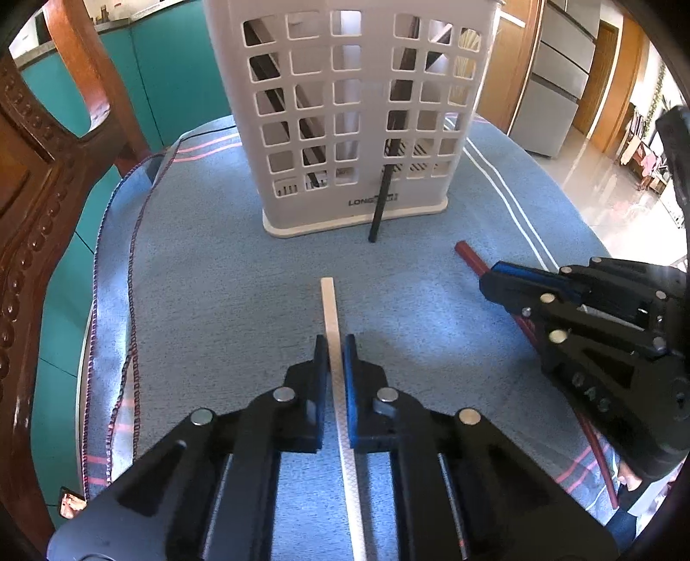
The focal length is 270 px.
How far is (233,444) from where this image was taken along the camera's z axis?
0.064 meters

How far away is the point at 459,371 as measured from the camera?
119 mm

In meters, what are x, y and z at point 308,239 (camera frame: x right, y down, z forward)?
(-0.016, -0.025, 0.167)

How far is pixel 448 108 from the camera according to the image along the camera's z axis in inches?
4.43

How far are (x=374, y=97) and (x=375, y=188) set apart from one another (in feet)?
0.198

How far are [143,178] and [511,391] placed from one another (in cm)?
33.5

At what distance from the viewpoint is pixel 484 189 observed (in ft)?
0.622

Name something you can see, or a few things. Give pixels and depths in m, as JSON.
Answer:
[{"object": "black stick", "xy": [380, 207], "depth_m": 0.155}]

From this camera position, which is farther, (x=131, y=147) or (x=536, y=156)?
(x=536, y=156)

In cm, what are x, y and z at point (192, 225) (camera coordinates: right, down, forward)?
(-10.0, -3.8, 16.6)

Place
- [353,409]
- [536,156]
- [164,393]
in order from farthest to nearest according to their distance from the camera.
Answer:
[536,156] → [164,393] → [353,409]

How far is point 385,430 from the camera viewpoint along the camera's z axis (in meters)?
0.068

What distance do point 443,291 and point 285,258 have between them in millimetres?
96

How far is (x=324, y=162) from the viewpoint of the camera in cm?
13.4

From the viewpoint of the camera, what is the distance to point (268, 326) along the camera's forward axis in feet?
0.437

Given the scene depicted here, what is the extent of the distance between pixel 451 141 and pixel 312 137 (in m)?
0.083

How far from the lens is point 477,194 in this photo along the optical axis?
187mm

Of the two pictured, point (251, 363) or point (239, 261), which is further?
point (239, 261)
